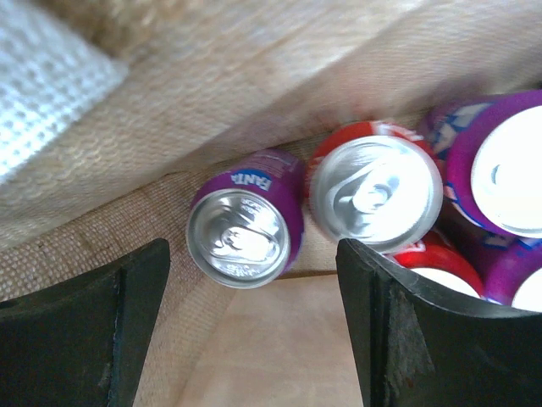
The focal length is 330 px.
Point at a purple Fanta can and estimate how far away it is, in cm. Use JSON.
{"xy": [244, 224], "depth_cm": 16.5}
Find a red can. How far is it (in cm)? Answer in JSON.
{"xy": [374, 192], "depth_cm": 14.8}
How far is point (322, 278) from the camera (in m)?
0.281
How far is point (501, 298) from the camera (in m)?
0.157
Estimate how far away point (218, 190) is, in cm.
16.1
